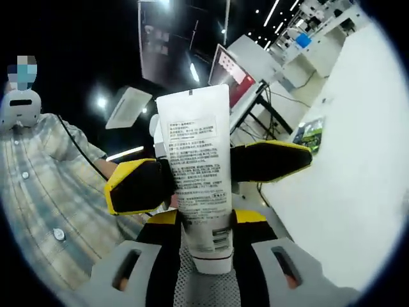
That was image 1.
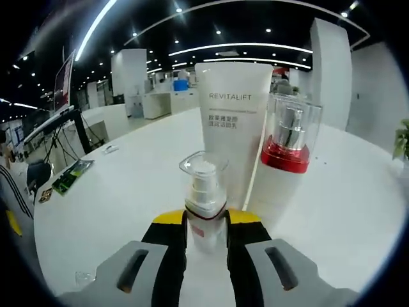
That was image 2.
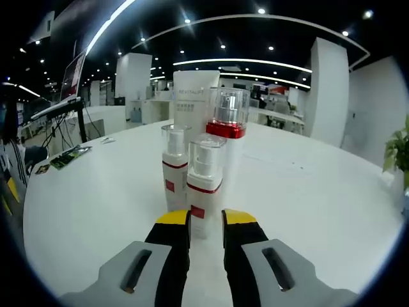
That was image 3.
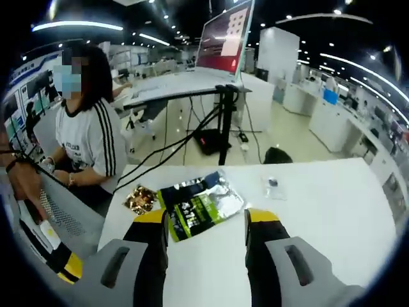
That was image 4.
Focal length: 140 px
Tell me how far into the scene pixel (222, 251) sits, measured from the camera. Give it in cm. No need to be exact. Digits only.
17

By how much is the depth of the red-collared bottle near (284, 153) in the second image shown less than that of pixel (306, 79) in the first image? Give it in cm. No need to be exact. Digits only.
230

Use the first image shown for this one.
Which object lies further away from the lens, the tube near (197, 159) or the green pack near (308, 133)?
green pack

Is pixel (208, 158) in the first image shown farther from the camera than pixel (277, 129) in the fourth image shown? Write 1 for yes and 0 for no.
0

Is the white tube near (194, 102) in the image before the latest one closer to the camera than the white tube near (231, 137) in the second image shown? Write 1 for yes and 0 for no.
0

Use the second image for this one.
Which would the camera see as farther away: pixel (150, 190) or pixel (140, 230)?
pixel (150, 190)

